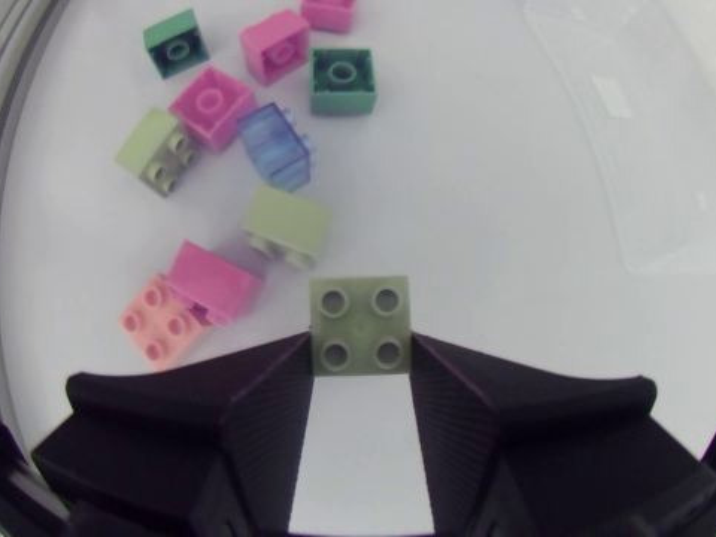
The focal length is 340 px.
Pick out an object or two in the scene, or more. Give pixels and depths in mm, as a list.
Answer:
- pale green duplo brick [363,327]: 101 mm

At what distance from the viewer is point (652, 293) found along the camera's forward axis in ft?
0.59

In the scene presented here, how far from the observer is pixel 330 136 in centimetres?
16.2

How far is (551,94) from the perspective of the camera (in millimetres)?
186

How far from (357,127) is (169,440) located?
0.16 metres

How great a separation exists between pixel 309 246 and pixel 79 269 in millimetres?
134

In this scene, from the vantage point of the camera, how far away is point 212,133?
133 mm

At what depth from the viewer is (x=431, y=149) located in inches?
6.61

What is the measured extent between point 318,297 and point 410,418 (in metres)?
0.09

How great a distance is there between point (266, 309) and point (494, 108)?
0.562 ft

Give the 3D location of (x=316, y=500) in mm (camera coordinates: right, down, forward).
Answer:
(-21, 117, 141)

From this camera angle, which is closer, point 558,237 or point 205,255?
point 205,255

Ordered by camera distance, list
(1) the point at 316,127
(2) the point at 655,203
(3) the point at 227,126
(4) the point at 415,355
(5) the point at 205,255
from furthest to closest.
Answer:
(2) the point at 655,203, (1) the point at 316,127, (3) the point at 227,126, (5) the point at 205,255, (4) the point at 415,355

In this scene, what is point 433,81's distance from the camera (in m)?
0.17

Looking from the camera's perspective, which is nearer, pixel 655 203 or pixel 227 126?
pixel 227 126

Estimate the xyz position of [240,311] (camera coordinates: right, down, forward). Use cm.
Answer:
(-4.5, 1.7, 12.6)

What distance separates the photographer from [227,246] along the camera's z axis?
0.15 m

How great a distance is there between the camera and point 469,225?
0.17 metres
